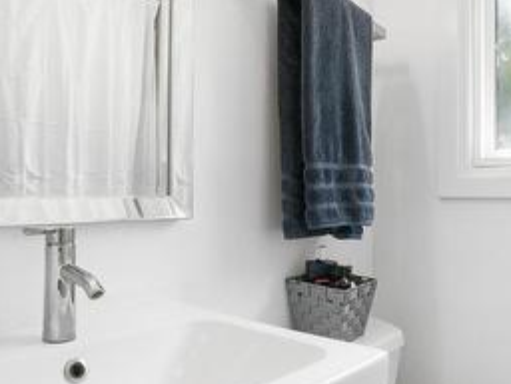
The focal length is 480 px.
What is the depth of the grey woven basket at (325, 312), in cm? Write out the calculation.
Edge pixels: (287, 307), (372, 307)
True size ≈ 21.0 cm
Size in the image = 372 - 287 = 85 px
Distance from the camera = focal length · true size / size in the image = 480 · 21.0 / 85 = 118.6 cm
